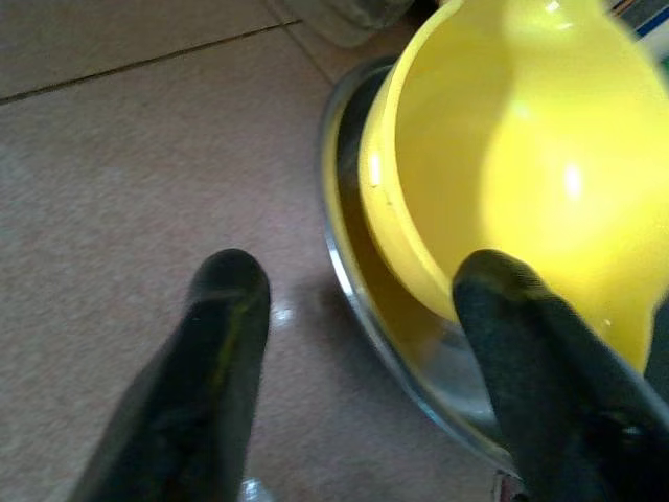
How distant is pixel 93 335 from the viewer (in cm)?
10.2

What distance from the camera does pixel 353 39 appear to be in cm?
20.3

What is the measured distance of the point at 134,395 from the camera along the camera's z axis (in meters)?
0.063

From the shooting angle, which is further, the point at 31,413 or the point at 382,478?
the point at 382,478

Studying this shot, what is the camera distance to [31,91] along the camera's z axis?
0.116m

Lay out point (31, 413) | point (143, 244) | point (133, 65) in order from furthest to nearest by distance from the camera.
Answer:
1. point (133, 65)
2. point (143, 244)
3. point (31, 413)

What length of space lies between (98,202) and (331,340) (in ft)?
0.261

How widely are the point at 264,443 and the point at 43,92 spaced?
0.116 m

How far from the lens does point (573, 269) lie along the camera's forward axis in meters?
0.168

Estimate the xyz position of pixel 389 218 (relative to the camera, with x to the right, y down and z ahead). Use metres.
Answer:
(0.013, -0.008, 0.108)

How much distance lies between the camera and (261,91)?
6.37 inches

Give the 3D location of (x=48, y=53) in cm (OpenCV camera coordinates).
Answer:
(-8.4, -5.8, 12.2)

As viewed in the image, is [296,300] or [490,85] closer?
[296,300]

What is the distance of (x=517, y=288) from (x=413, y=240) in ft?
0.108

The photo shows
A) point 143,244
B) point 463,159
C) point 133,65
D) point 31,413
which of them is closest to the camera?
point 31,413

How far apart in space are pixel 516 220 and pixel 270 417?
0.414 ft

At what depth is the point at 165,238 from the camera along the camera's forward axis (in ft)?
0.395

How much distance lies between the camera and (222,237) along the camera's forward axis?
0.426 ft

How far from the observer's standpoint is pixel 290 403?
12.1 centimetres

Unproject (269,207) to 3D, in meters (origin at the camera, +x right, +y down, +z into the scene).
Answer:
(-0.023, -0.015, 0.143)

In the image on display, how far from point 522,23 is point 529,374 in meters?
0.123

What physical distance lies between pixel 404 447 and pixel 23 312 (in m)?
0.115

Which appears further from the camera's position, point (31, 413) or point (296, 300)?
point (296, 300)
